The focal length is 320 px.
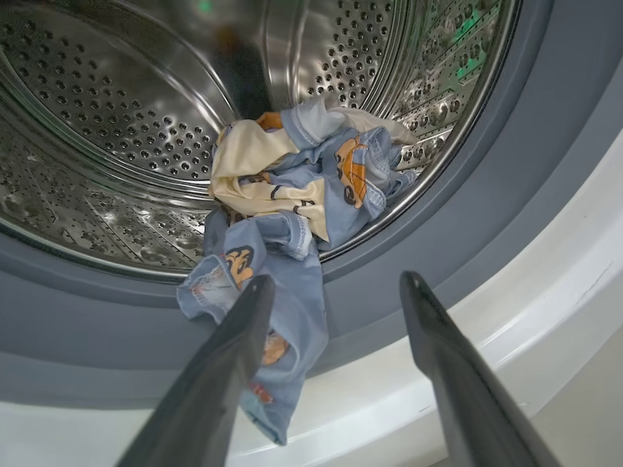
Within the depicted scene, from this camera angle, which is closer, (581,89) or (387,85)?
(581,89)

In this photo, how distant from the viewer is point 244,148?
262 mm

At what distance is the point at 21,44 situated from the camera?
1.137 feet

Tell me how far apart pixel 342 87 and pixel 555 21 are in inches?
13.60

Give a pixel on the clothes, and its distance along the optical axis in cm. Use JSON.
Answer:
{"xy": [301, 174], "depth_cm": 25.4}

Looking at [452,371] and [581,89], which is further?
[581,89]

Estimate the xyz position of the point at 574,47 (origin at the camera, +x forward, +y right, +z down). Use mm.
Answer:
(125, 117, -83)

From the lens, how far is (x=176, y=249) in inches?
15.94

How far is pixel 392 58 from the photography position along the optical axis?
0.43 metres

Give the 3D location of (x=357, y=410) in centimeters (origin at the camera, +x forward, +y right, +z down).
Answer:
(21.6, 3.1, 12.0)

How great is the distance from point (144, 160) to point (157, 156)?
18 millimetres

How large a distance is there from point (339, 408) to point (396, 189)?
0.16m

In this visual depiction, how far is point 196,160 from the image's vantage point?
0.48m

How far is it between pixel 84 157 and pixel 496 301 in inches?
20.05

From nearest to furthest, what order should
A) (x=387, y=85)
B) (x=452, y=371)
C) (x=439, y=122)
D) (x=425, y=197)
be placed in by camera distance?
(x=452, y=371), (x=425, y=197), (x=439, y=122), (x=387, y=85)

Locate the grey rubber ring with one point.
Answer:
[501,169]

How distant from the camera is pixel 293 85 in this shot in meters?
0.43

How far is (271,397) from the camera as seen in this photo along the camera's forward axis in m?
0.15

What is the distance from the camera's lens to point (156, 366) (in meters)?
0.16
